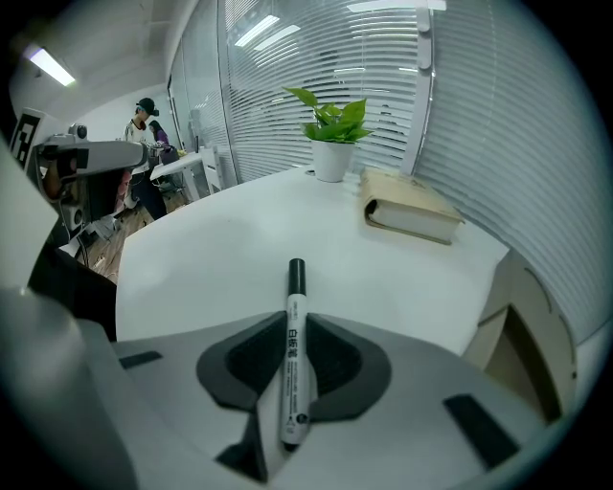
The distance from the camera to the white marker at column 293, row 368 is 0.090 m.
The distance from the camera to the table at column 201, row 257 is 0.165 m.
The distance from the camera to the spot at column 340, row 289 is 0.136 m.
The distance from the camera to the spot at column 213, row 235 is 0.197 m.
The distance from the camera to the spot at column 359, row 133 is 0.258 m.
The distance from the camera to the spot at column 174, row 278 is 0.138 m.
